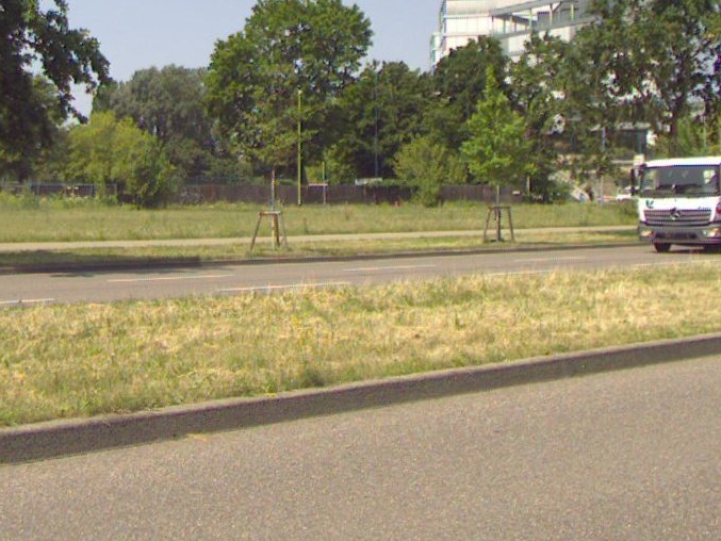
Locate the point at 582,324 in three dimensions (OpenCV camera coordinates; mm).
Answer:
(1845, 431, 9958)

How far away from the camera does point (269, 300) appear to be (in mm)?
10652

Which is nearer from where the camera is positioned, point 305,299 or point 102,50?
point 305,299

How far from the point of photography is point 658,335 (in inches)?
396

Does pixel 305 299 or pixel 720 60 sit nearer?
pixel 305 299

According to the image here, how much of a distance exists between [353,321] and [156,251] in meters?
14.4

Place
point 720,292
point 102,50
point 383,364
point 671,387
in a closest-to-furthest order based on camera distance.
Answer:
point 383,364 < point 671,387 < point 720,292 < point 102,50

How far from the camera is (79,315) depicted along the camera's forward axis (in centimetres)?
869

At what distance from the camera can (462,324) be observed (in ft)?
29.9

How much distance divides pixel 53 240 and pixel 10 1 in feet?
26.7

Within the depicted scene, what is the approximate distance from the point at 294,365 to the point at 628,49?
3433cm

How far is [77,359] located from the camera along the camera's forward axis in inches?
275

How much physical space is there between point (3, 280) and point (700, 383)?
10.7m

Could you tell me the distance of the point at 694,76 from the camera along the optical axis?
43.6 m

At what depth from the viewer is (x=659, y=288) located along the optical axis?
1348 centimetres

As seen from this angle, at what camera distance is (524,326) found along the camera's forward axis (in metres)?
9.49

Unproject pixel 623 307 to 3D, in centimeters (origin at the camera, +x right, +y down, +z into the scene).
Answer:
(242, 31, 1103)

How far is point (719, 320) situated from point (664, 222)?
21933 millimetres

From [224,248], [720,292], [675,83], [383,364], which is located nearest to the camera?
[383,364]

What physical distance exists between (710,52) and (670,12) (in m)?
2.28

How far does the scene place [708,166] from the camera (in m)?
33.0

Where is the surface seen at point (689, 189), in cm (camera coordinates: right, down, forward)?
(872, -225, 3174)
